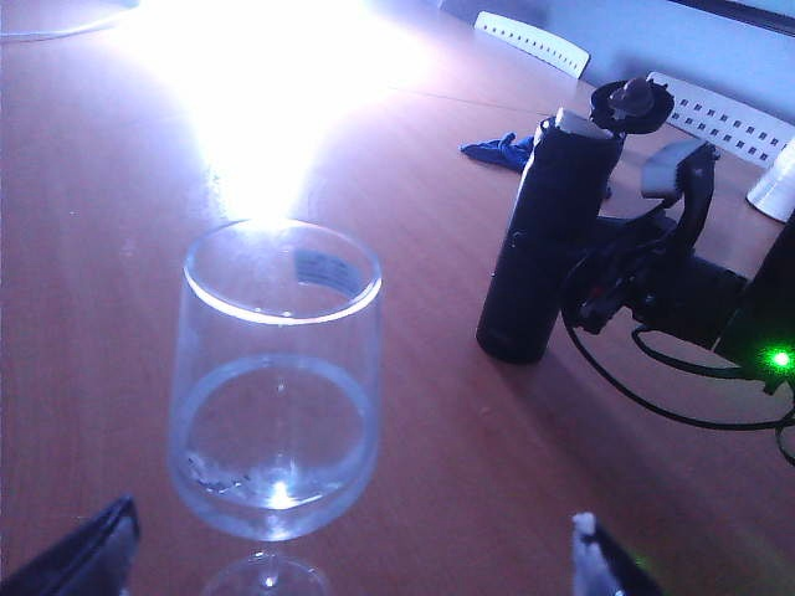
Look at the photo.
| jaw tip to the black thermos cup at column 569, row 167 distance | 33.9 cm |
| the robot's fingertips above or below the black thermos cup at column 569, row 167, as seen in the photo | below |
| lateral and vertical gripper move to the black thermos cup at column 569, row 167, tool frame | 11.6 cm right, 2.8 cm down |
